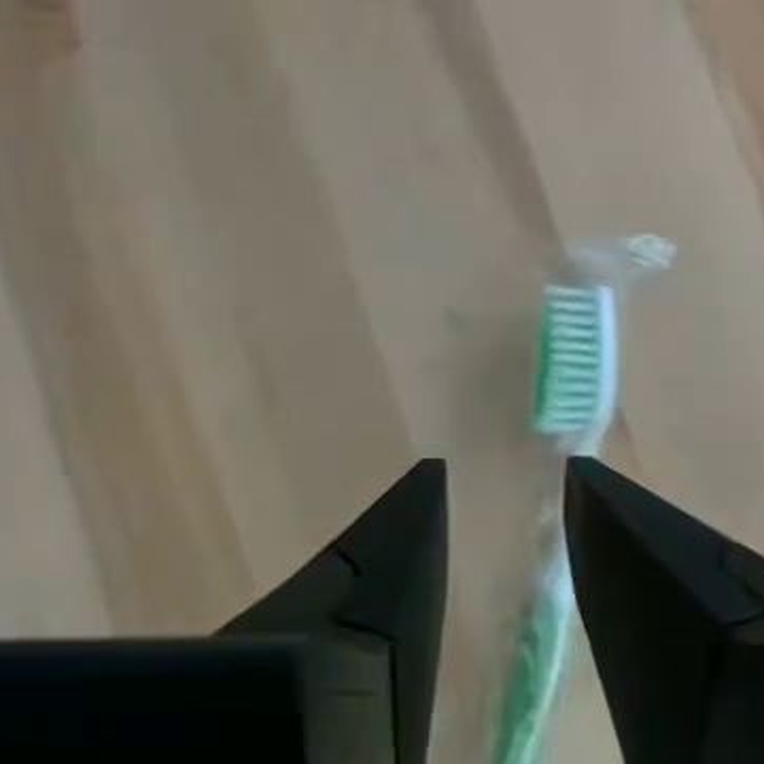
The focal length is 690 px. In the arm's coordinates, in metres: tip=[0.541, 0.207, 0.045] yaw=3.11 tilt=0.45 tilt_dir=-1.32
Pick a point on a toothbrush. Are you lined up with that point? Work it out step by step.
Toothbrush: pixel (576, 363)
Spot straight below the gripper: (526, 473)
Error right in the image ≈ 0.010 m
Error up in the image ≈ 0.024 m
Image right, in the arm's axes = (cos(yaw), sin(yaw)) = (cos(3.11), sin(3.11)) = (-1.000, 0.032)
Image up, in the arm's axes = (-sin(yaw), cos(yaw)) = (-0.032, -1.000)
Move = error right × image right + error up × image up = 0.010 × (-1.000, 0.032) + 0.024 × (-0.032, -1.000) = (-0.011, -0.024) m
Goal = tip + move = (0.541, 0.207) + (-0.011, -0.024) = (0.530, 0.183) m
Distance to move = √((-0.011)² + (-0.024)²) = 0.026 m
Lined up (within 0.02 m)? 0.026 ≥ 0.02, so no
